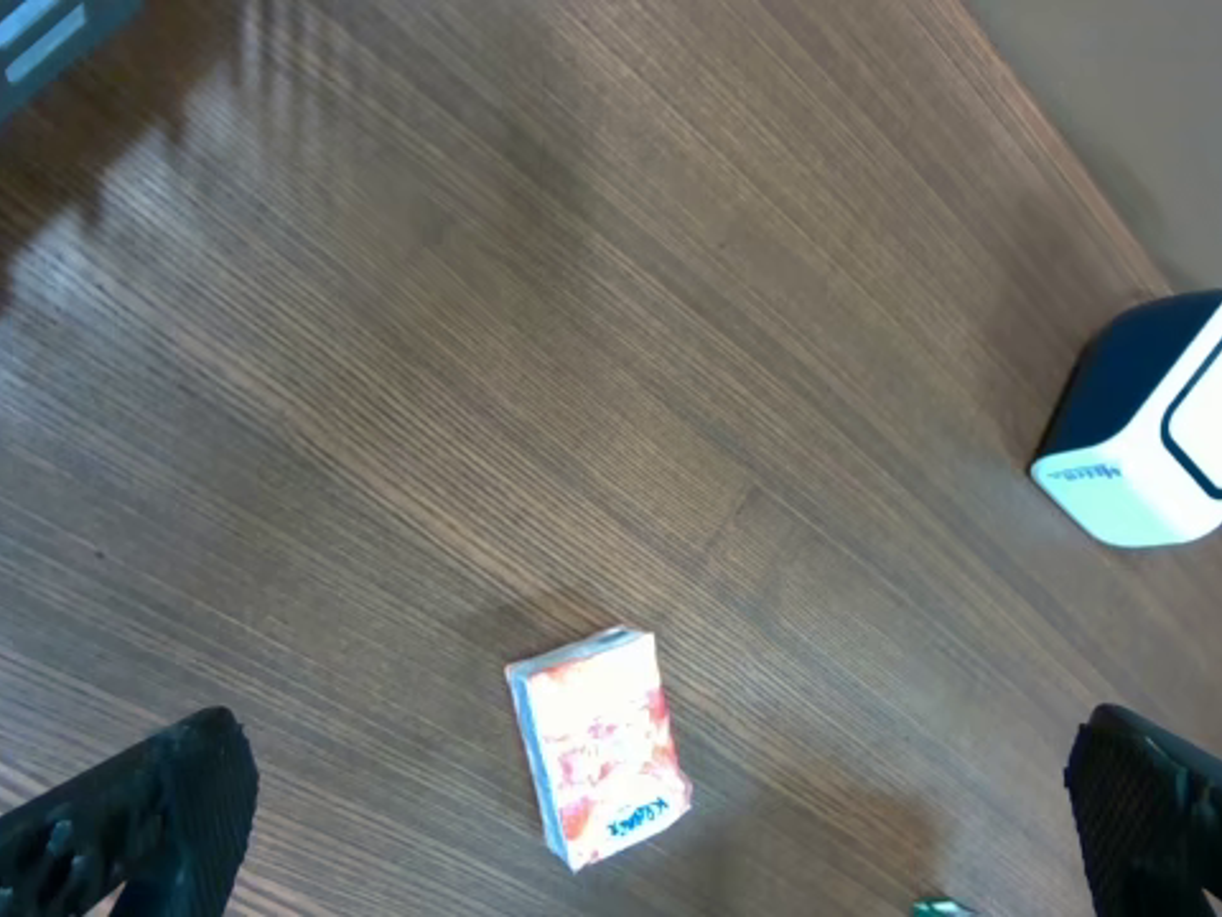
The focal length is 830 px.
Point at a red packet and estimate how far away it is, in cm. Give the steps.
Pixel: (589, 691)
Endpoints: (576, 646), (627, 846)
Size in the image = √((627 - 576)² + (846 - 646)²) = 206 px
Physical size ≈ 7.5 cm
Distance from the camera = focal length × physical size / size in the image = 830 × 7.5 / 206 = 30.2 cm
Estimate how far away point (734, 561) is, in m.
0.356
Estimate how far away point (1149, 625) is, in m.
0.483
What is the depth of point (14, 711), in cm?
24.2
